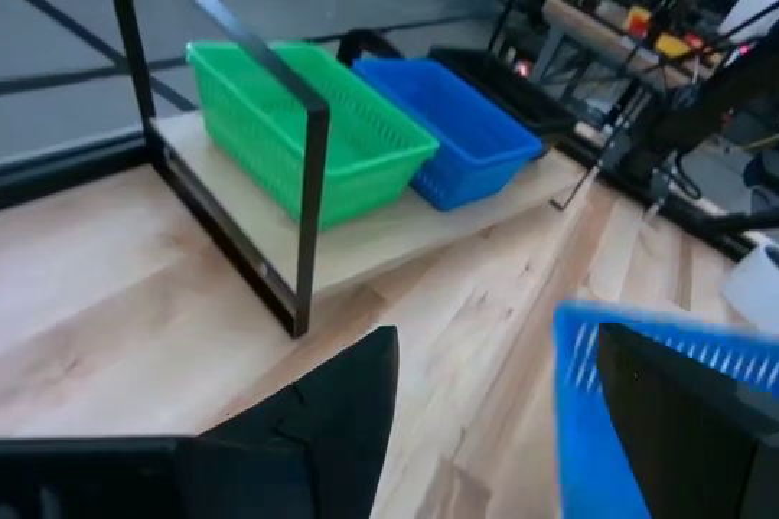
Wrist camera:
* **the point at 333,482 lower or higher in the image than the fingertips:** lower
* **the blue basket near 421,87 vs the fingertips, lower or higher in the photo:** higher
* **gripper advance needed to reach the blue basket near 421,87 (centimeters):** 41.9
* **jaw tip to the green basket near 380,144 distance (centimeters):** 31.8
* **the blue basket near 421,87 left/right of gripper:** left
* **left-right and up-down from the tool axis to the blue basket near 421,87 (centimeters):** 4.4 left and 6.3 up
